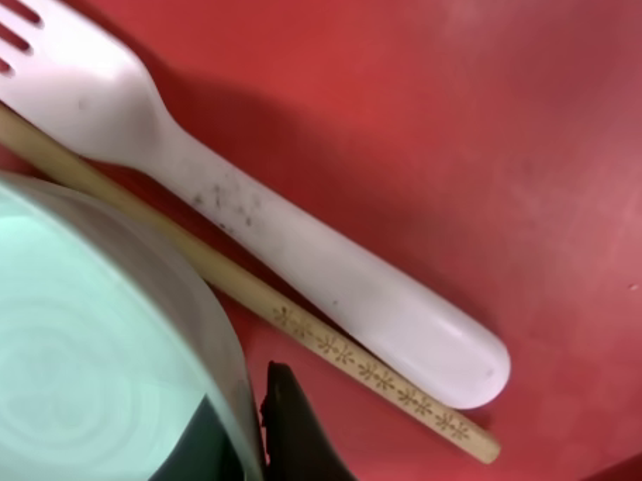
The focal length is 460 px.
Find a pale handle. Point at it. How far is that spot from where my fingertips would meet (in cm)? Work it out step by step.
Where the fingertips would meet: pixel (255, 390), depth ≈ 9.5 cm
Pale handle: pixel (435, 346), depth ≈ 11.1 cm
Forward = object depth - fingertip depth = 11.1 - 9.5 = 1.6 cm
Right of the fingertips ≈ 4.4 cm
Down from the fingertips ≈ -0.5 cm
Distance = √(forward² + right² + down²) = √(1.6² + 4.4² + (-0.5)²) = 4.7 cm
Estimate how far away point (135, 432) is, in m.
0.113
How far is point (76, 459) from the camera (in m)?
0.115
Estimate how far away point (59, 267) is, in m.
0.102
